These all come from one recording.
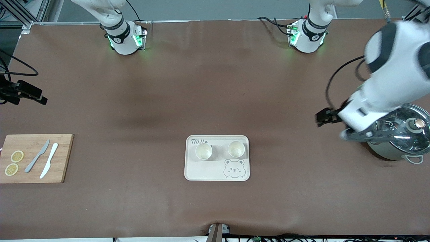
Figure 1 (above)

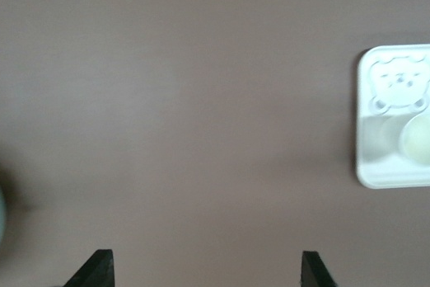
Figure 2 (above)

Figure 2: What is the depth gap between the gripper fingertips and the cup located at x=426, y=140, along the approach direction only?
Approx. 321 millimeters.
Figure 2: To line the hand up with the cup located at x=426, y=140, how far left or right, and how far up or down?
312 millimeters right, then 44 millimeters up.
